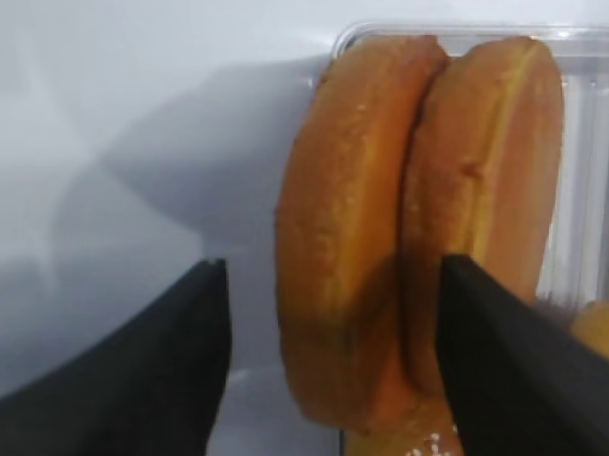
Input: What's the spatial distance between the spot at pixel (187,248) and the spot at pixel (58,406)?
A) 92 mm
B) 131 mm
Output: B
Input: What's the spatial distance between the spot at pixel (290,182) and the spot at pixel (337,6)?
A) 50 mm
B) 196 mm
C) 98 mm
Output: C
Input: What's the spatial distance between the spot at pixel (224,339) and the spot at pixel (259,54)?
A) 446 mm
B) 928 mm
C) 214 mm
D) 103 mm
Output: D
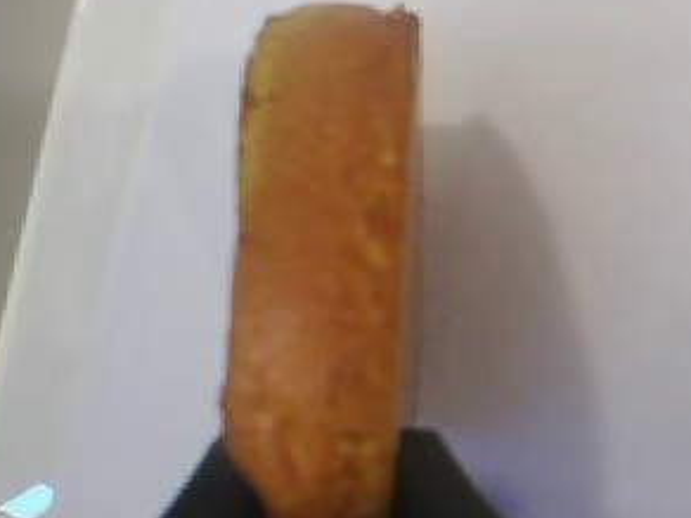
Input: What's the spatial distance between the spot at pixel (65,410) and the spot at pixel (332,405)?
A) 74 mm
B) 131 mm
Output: B
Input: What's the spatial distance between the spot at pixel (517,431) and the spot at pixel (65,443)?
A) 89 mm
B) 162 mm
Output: A
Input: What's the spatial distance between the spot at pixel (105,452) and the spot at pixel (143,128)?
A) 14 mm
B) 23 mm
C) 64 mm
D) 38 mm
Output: C
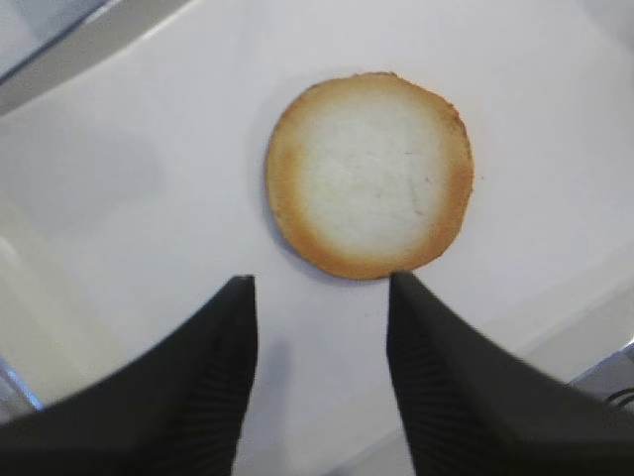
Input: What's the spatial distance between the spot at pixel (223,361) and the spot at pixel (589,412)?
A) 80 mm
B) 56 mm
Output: B
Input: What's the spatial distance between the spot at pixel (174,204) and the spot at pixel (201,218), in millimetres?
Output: 14 mm
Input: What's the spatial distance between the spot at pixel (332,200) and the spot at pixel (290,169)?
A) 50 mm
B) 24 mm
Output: B
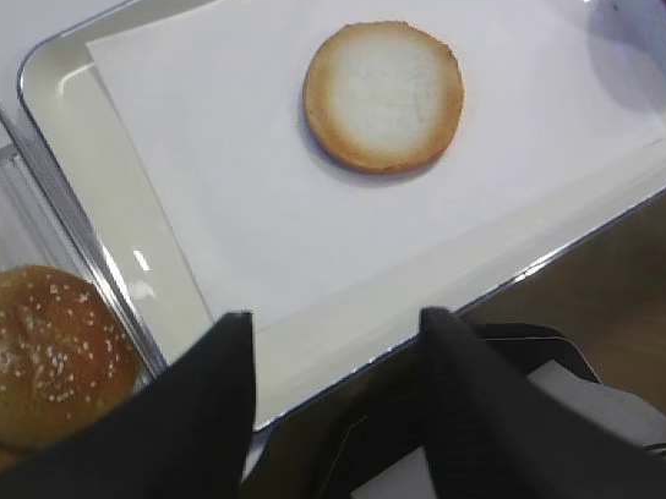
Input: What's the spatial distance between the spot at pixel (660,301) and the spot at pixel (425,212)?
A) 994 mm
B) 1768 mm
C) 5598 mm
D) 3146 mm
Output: A
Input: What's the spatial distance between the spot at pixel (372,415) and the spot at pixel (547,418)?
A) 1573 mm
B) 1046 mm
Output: B
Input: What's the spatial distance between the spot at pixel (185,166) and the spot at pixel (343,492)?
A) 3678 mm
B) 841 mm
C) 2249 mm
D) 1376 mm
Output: B
